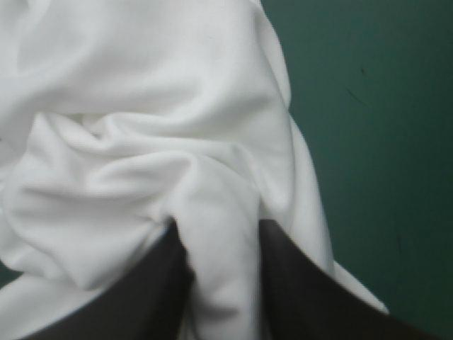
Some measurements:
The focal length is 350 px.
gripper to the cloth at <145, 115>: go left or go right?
left

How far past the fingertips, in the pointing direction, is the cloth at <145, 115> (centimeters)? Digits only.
1.7

